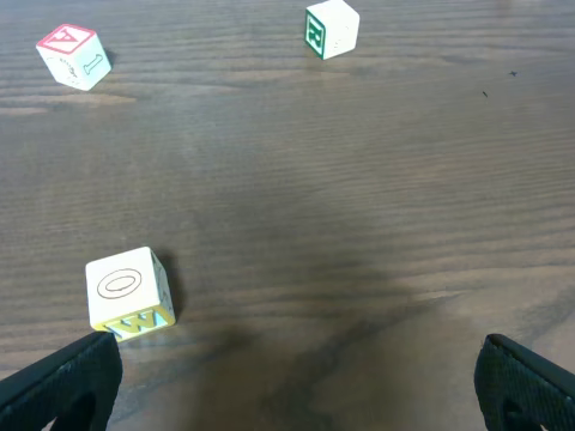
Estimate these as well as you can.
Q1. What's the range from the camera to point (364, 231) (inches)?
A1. 8.8 inches

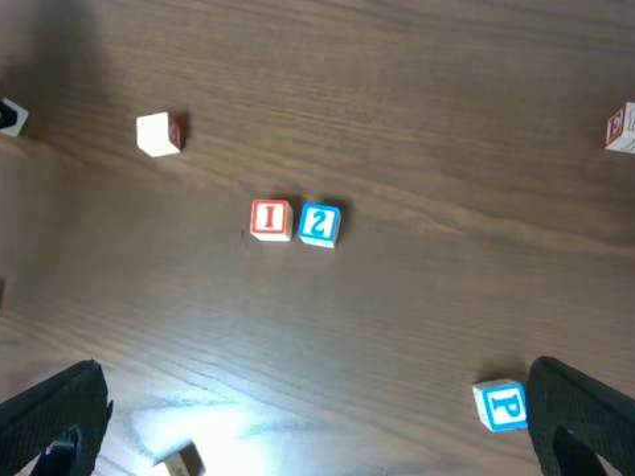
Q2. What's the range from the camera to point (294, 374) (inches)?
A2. 14.4 inches

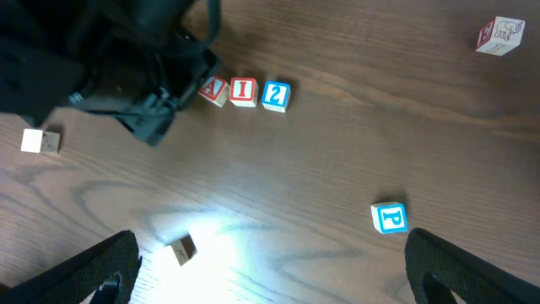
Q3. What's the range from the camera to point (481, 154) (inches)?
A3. 12.9 inches

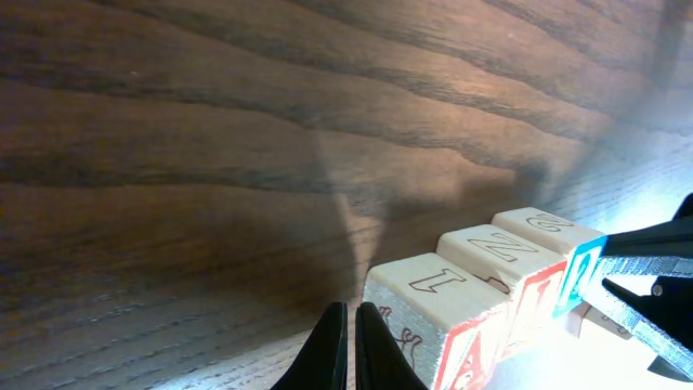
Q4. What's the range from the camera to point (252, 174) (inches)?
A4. 2.9 inches

